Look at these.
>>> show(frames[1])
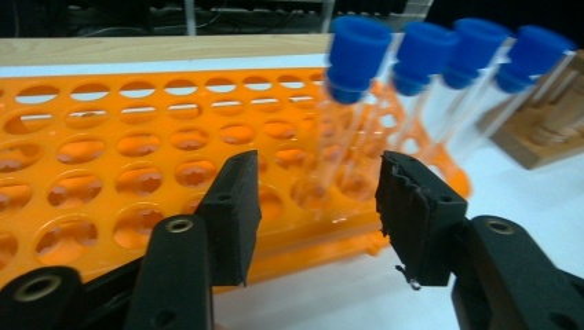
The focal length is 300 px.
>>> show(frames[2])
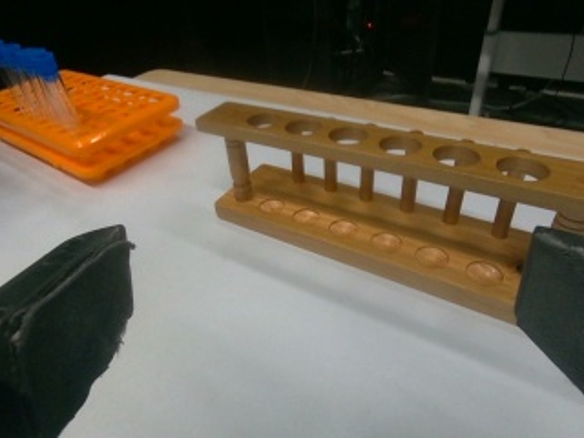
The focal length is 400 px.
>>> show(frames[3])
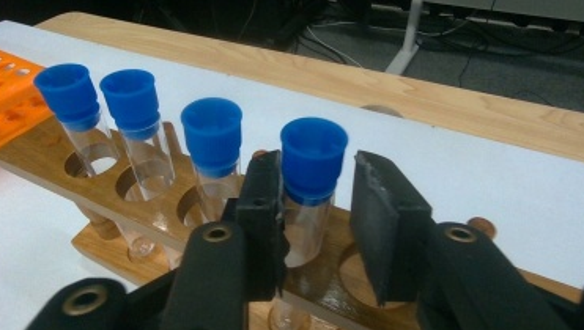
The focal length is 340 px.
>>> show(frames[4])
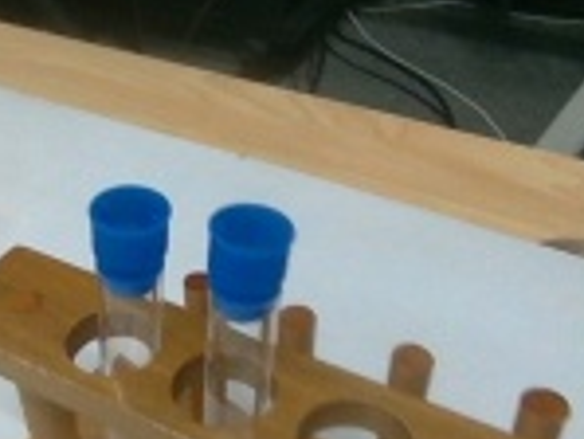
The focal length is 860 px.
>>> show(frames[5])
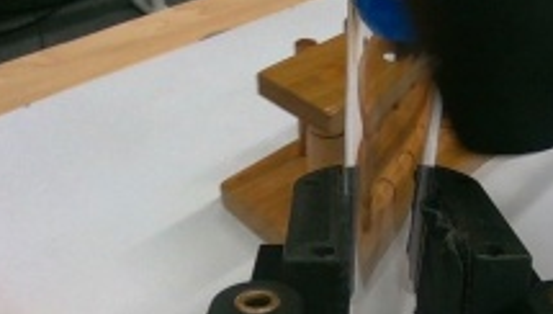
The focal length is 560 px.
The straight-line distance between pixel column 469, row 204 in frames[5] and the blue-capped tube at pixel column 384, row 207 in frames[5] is 1.5 cm.
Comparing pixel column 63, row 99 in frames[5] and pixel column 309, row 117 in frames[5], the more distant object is pixel column 63, row 99 in frames[5].
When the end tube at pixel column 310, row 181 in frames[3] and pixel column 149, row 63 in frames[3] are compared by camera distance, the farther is pixel column 149, row 63 in frames[3].
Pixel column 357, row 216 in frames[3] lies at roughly 8.8 cm from the camera.
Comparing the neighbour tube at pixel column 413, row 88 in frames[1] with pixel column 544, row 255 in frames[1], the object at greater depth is the neighbour tube at pixel column 413, row 88 in frames[1].
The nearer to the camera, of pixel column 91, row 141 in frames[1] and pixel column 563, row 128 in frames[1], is pixel column 91, row 141 in frames[1].
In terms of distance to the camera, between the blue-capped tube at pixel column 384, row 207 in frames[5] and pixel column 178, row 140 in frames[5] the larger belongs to pixel column 178, row 140 in frames[5].
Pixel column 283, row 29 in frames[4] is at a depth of 175.3 cm.
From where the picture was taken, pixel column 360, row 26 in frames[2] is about 197.5 cm away.
